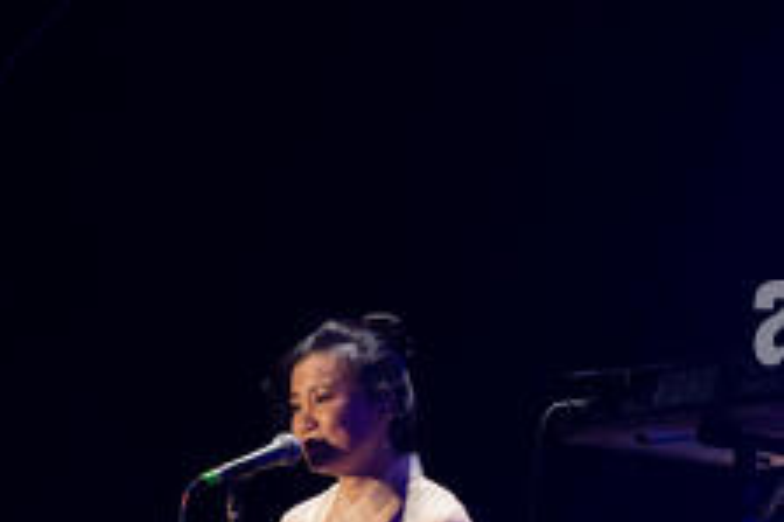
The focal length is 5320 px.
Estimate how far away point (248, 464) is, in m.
7.617
